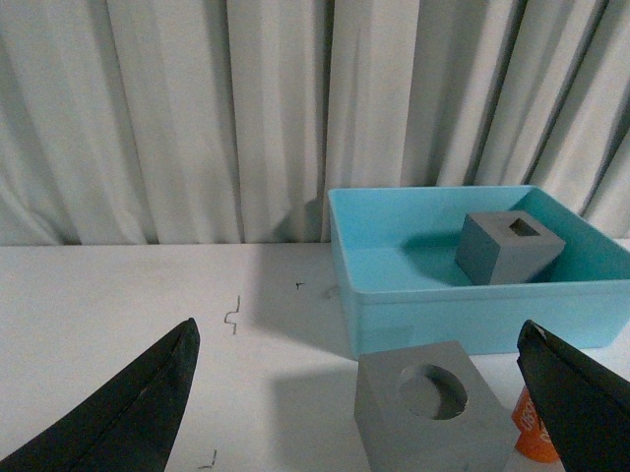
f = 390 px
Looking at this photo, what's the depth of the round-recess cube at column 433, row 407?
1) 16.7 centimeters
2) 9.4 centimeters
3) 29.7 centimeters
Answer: 3
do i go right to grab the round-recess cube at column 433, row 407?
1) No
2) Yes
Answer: 2
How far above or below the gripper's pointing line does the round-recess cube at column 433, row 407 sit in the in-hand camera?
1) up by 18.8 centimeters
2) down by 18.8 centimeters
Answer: 2
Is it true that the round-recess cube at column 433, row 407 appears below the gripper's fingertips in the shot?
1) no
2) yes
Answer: 2
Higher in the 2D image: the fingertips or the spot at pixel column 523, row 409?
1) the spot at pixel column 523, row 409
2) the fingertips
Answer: 2
